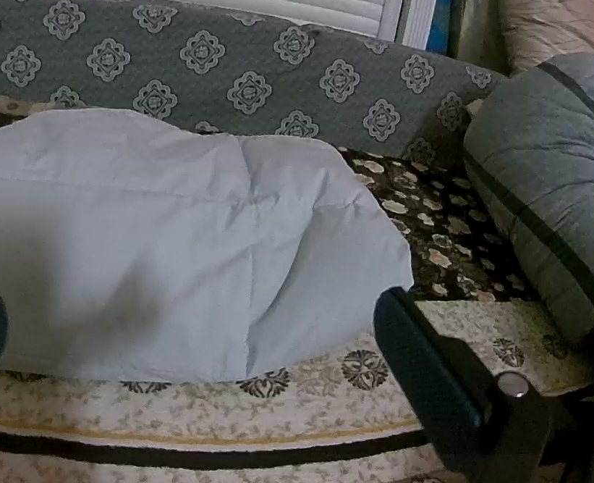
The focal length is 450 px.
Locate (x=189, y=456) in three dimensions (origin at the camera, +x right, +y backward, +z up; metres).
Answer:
(-0.073, -0.311, -0.170)

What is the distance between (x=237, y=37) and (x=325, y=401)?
0.684 m

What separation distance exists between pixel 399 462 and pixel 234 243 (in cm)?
24.0

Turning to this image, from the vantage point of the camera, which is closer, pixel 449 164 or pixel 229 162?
pixel 229 162

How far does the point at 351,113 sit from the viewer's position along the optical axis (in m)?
0.874

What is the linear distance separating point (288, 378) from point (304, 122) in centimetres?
58.2

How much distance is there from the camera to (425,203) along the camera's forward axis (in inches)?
30.79

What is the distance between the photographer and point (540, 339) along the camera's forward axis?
0.529 meters

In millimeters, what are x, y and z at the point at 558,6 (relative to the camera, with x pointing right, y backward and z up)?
(821, -1017, 613)

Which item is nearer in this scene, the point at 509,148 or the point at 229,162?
the point at 229,162

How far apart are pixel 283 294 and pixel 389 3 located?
3.310 ft

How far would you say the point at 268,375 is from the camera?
397mm

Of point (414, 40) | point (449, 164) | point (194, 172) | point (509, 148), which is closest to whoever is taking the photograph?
point (194, 172)

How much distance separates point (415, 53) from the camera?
0.884 meters

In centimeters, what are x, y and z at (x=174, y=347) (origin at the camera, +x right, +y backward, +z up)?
(-8.9, -32.3, -8.3)

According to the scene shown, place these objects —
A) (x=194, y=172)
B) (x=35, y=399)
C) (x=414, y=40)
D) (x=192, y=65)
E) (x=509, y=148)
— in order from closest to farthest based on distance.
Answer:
(x=35, y=399)
(x=194, y=172)
(x=509, y=148)
(x=192, y=65)
(x=414, y=40)

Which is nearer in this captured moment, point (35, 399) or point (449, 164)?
point (35, 399)

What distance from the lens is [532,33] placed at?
3.398ft

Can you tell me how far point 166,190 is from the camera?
35.7 centimetres

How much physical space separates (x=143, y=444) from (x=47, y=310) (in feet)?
0.423

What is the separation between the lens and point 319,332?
35.4 centimetres

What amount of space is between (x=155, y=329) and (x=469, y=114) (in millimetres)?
878

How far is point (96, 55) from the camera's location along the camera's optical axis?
0.731 metres
